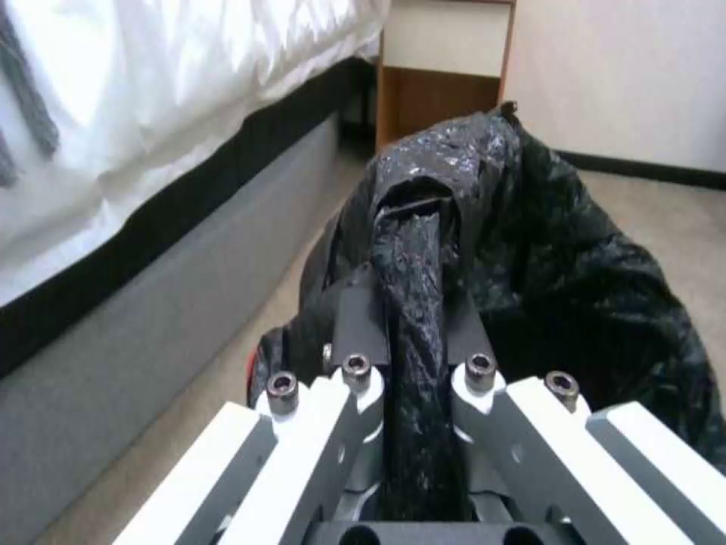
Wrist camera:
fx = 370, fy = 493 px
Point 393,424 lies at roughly 9.7 cm from the camera.
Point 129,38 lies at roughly 36.4 cm from the camera.
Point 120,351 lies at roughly 48.1 cm from the camera.
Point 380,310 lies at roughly 11.0 cm from the camera.
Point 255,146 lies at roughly 71.4 cm from the camera.
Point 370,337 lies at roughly 10.3 cm from the camera.
